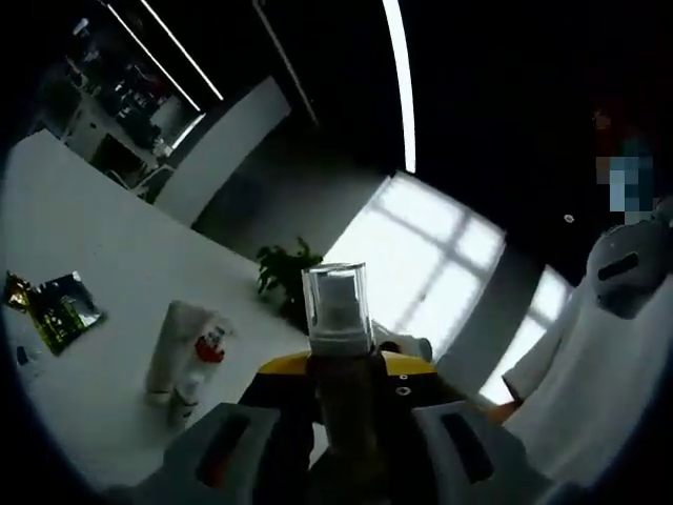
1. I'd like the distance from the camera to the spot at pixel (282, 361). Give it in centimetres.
From the lens, the spot at pixel (282, 361) is about 9.5 centimetres away.
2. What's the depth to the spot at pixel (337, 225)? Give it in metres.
The spot at pixel (337, 225) lies at roughly 2.763 metres from the camera.
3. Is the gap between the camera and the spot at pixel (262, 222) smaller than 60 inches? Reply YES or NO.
NO
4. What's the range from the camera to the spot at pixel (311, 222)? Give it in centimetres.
The spot at pixel (311, 222) has a depth from the camera of 284.5 centimetres.
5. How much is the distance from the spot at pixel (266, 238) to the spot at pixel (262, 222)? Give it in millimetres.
Measured in 3D, the distance from the spot at pixel (266, 238) to the spot at pixel (262, 222) is 267 millimetres.
